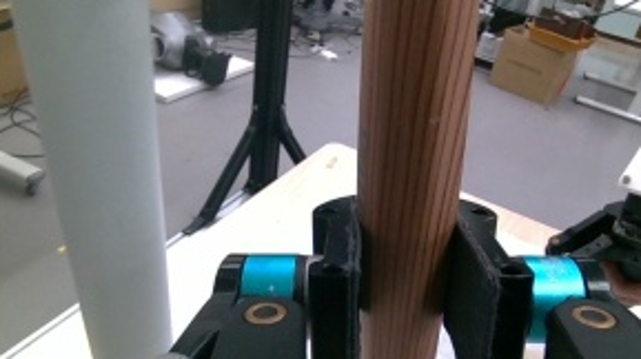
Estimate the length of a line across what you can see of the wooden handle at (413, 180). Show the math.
Physical span ≈ 1.8 cm
Endpoints: (361, 175), (458, 185)
Apparent span = √((458 − 361)² + (185 − 175)²) = 98 px
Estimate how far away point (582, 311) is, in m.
0.071
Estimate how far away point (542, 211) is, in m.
2.031
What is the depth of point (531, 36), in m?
2.947
